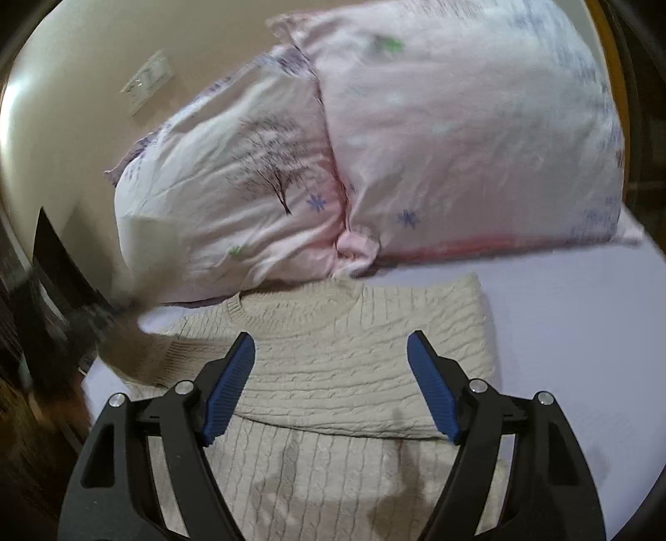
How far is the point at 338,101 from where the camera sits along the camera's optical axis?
23.9 centimetres

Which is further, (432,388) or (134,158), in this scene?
(134,158)

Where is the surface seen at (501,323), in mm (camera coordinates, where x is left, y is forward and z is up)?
(-166, 207, -47)

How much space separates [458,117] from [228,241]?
0.318 meters

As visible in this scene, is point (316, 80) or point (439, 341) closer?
point (439, 341)

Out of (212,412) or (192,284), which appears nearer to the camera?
(212,412)

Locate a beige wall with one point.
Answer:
(63,104)

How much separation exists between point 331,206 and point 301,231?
5.1 centimetres

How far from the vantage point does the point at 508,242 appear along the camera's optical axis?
253 mm

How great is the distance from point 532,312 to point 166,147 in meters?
0.522

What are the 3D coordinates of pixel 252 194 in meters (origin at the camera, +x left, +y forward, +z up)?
(0.102, 0.308, 0.104)

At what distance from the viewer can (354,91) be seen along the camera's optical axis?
0.221 meters

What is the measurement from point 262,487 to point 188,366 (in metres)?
0.205

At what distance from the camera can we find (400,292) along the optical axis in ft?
0.890

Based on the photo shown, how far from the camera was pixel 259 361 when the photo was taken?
0.890ft

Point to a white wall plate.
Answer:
[148,81]

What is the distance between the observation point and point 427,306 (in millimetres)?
241

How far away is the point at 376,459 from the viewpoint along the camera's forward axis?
6.11 inches

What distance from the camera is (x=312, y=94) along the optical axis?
26.9 centimetres
